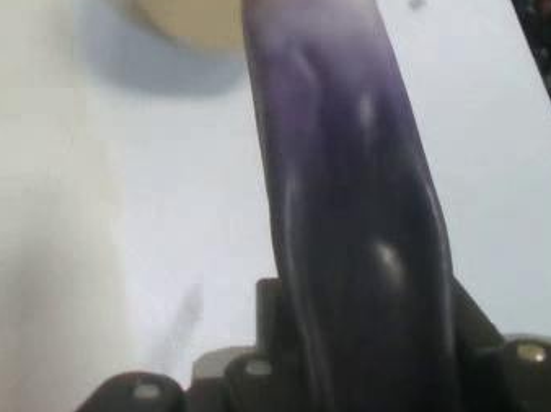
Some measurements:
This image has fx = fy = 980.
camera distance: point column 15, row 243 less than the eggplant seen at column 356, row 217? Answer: No.
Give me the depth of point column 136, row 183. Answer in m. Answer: 0.326m.
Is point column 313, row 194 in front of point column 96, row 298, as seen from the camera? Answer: Yes.
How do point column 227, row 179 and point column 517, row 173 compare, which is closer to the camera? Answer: Point column 227, row 179.
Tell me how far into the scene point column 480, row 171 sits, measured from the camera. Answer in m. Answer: 0.390m.
